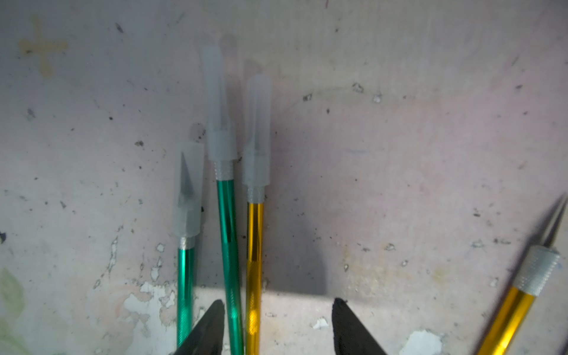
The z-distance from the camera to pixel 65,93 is 91 mm.
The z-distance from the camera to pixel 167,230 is 101 mm.
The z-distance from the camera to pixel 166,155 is 93 mm.
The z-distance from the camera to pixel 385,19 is 76 mm.
